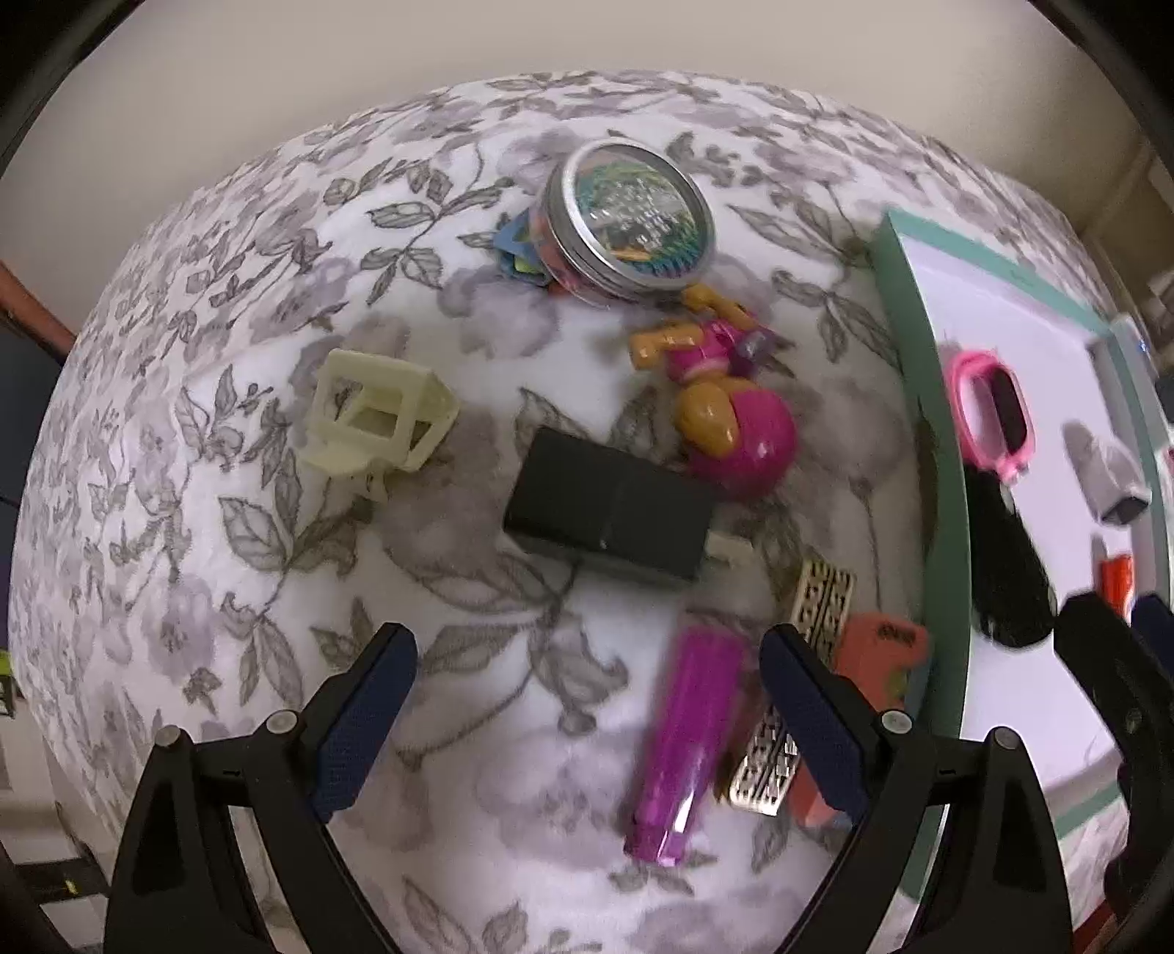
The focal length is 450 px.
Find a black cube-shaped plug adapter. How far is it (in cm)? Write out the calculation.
Location: (596, 505)
Opposite edges: (516, 482), (705, 541)
Size in pixels = sqrt((705 - 516)**2 + (541 - 482)**2) = 198 px
Actual size ~ 5.0 cm
Depth = focal length * actual size / size in pixels = 450 * 5.0 / 198 = 11.4 cm
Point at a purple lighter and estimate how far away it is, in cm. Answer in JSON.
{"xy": [695, 717], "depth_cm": 12.0}
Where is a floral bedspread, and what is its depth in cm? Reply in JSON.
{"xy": [221, 597], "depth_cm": 15.4}
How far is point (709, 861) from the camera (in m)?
0.11
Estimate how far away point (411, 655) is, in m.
0.11
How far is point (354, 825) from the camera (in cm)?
12.5
